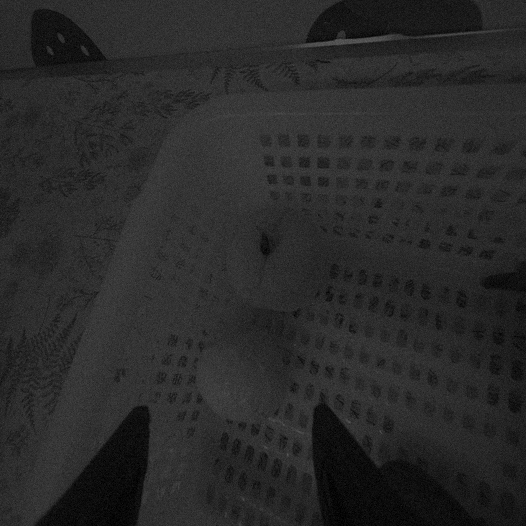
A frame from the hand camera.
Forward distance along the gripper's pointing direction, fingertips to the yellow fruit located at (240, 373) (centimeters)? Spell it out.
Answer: Six centimetres
